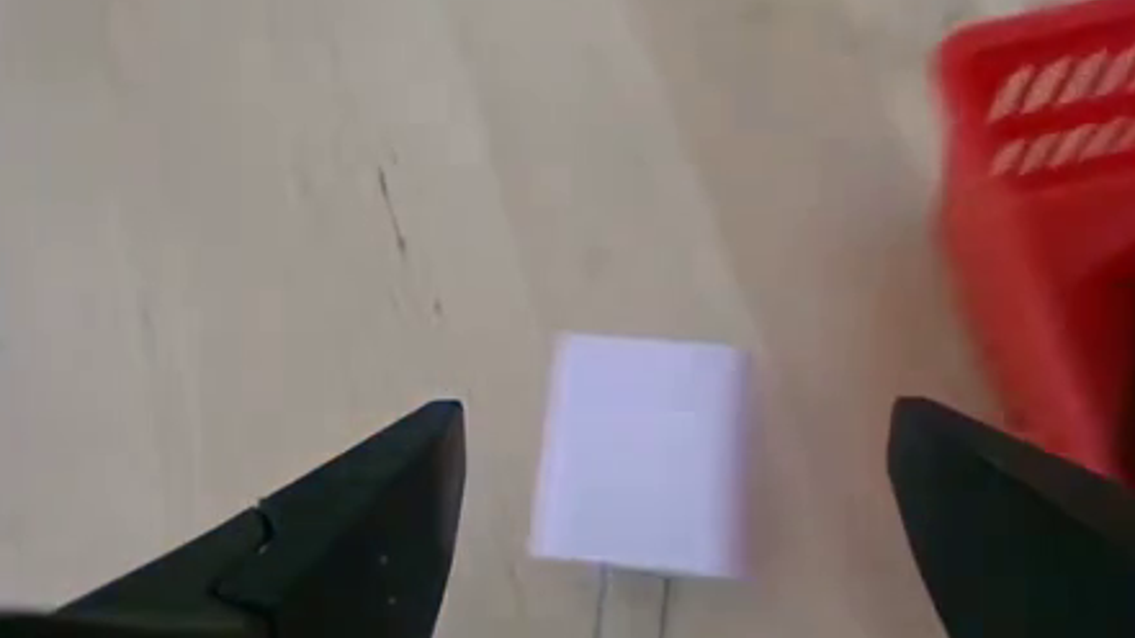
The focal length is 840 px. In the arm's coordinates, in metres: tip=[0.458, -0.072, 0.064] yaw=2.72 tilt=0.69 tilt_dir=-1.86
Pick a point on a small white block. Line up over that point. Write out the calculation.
Small white block: at (644, 454)
Spot straight below the gripper: (693, 475)
Gap right in the image ≈ -0.009 m
Gap up in the image ≈ 0.004 m
Image right, in the arm's axes = (cos(yaw), sin(yaw)) = (cos(2.72), sin(2.72)) = (-0.912, 0.409)
Image up, in the arm's axes = (-sin(yaw), cos(yaw)) = (-0.409, -0.912)
Move = gap right × image right + gap up × image up = -0.009 × (-0.912, 0.409) + 0.004 × (-0.409, -0.912) = (0.007, -0.007) m
New position = tip + move = (0.458, -0.072) + (0.007, -0.007) = (0.465, -0.079) m
Length of the move = √(0.007² + (-0.007)²) = 0.010 m
Lined up already (within 0.02 m)? 0.010 < 0.02, so yes
